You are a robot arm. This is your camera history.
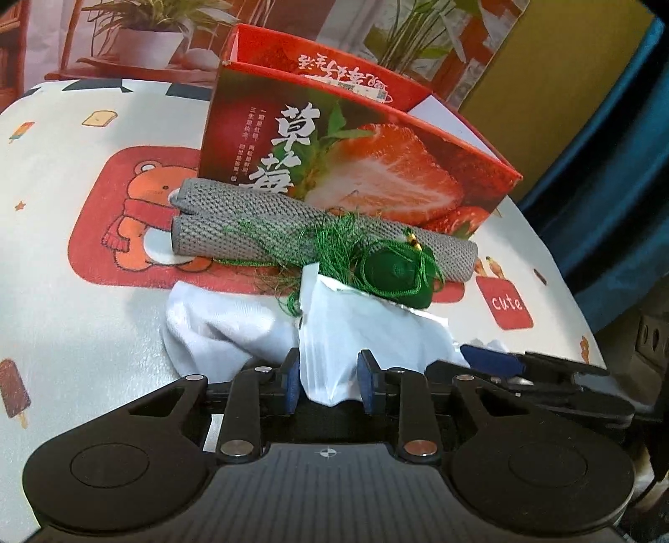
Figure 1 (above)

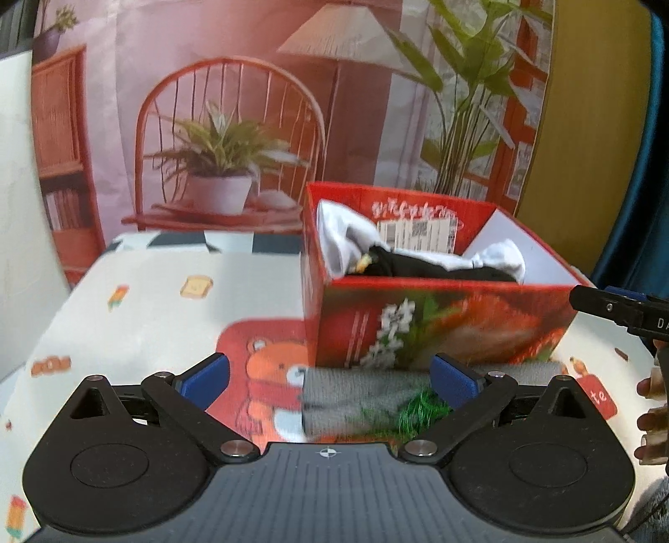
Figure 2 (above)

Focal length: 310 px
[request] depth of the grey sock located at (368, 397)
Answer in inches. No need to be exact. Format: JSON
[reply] {"result_in": 10}
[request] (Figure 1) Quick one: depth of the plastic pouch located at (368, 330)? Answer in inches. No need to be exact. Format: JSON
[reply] {"result_in": 8}
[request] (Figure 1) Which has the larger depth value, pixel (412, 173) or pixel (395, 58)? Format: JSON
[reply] {"result": "pixel (395, 58)"}
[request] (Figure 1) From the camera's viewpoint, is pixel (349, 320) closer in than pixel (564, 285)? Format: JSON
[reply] {"result": true}
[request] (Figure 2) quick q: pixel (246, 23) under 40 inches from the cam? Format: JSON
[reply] {"result": true}
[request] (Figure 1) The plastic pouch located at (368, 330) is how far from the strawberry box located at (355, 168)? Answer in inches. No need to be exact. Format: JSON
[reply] {"result_in": 5}
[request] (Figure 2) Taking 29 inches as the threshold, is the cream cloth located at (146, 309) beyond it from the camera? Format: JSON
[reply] {"result": false}
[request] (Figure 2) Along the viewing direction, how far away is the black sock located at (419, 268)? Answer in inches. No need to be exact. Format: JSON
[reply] {"result_in": 10}
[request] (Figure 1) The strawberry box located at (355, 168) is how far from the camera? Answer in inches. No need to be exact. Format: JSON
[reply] {"result_in": 9}
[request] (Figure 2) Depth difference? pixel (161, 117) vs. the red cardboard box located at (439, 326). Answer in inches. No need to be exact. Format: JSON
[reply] {"result_in": 10}
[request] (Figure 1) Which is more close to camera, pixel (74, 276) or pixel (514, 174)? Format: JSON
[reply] {"result": "pixel (74, 276)"}
